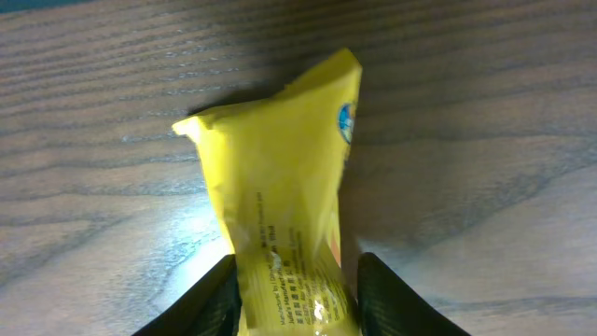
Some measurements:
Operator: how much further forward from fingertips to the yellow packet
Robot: 0.4 in
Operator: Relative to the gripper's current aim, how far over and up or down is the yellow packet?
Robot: Left by 0.3 in; up by 1.6 in
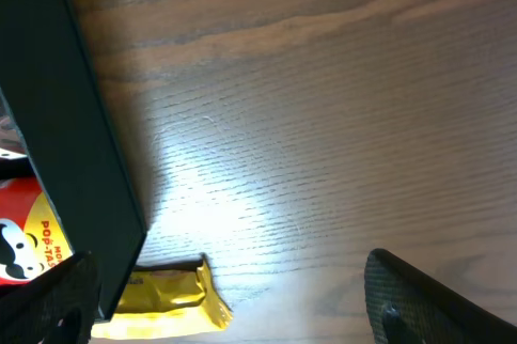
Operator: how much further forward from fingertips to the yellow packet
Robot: 4.5 in
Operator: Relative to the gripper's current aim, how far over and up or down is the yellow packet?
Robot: Left by 1.6 in; down by 5.6 in
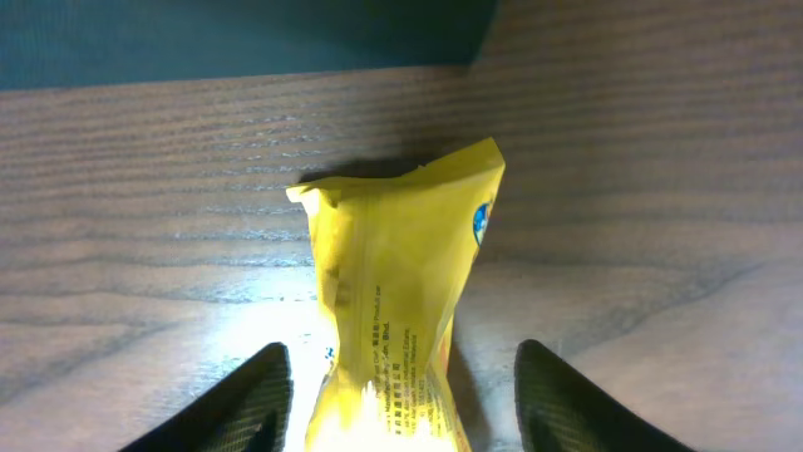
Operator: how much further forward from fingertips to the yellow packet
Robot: 0.8 in
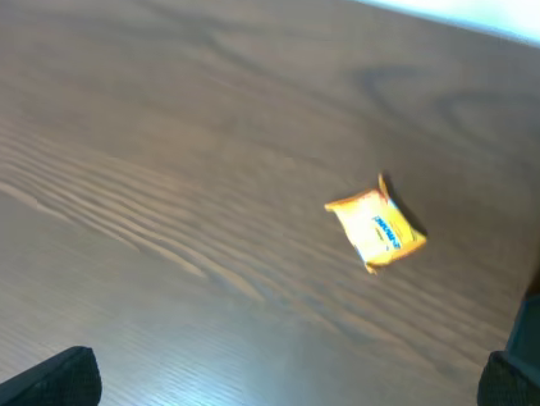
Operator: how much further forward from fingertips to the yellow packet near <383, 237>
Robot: 9.8 in
